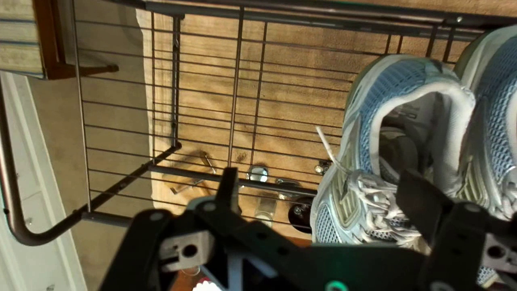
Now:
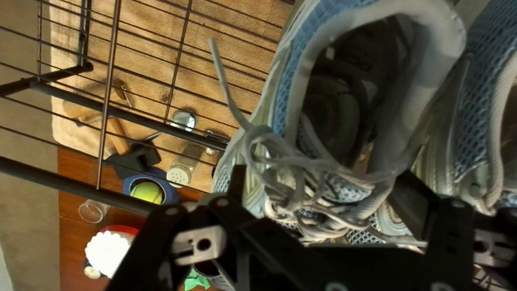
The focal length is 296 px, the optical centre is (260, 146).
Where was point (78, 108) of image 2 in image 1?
[175, 178]
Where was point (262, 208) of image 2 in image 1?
[362, 225]
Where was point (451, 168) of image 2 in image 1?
[493, 175]
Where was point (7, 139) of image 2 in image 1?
hidden
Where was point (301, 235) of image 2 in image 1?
[394, 240]
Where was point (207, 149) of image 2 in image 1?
[279, 196]
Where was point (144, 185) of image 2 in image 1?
hidden
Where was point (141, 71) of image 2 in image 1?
[218, 141]
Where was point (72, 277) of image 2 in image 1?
out of view
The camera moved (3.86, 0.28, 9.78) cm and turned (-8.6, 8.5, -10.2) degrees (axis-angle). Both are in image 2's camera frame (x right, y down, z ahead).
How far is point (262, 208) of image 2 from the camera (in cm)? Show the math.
Match in image 1: (362, 225)
Lens distortion: small
Corrected for the turn = (362, 225) rotated by (8.6, -8.5, 10.2) degrees = (302, 189)
Shift in x = 302 − 262 = 40 px
Pixels from centre = 302 − 260 = 42 px
Depth = (focal length × move right − pixels from centre × move ahead) ÷ shift = (296 × 3.86 − 42 × 9.78) ÷ 40 = (1142.56 − 410.76) ÷ 40 = 731.8 ÷ 40 = 18.3 cm
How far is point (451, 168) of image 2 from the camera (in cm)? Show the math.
Match in image 1: (493, 175)
Lens distortion: small
Corrected for the turn = (493, 175) rotated by (8.6, -8.5, 10.2) degrees = (423, 163)
Shift in x = 423 − 451 = -28 px
Pixels from centre = 423 − 260 = 163 px
Depth = (focal length × move right − pixels from centre × move ahead) ÷ shift = (296 × 3.86 − 163 × 9.78) ÷ (-28) = (1142.56 − 1594.14) ÷ (-28) = -451.58 ÷ (-28) = 16.1 cm
